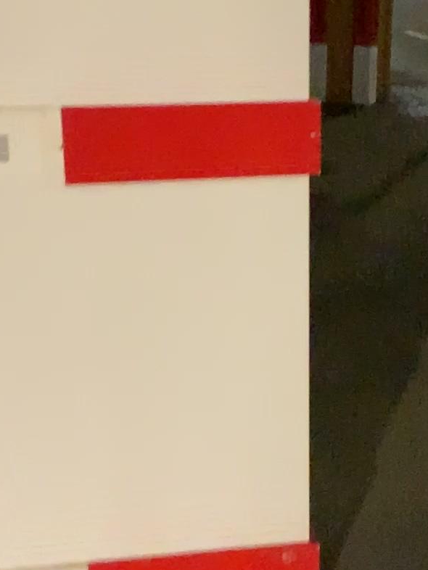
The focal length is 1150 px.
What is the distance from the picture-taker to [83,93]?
2.17m

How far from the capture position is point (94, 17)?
2.12 meters

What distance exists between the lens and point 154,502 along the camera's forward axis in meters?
2.45

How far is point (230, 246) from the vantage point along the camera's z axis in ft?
7.48

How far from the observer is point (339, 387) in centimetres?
368

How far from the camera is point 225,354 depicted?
2349 millimetres

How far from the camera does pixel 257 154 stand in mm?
2238

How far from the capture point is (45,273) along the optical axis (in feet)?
7.37

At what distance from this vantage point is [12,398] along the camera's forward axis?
2.31 meters
